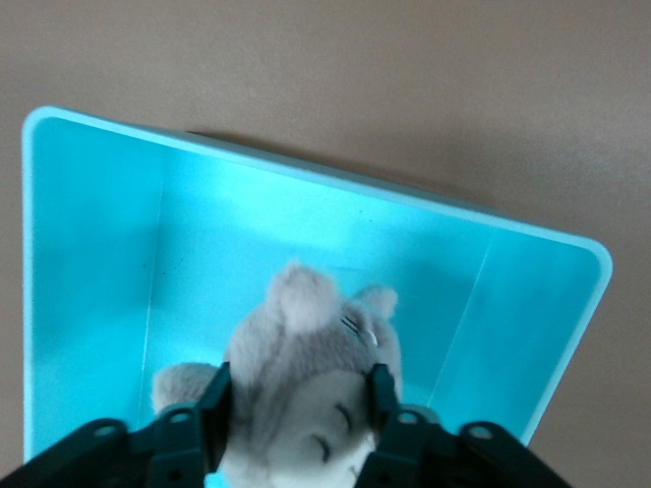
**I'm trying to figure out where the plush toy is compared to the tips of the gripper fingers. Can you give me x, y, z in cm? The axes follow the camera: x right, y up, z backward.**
(0.1, 2.4, 2.3)

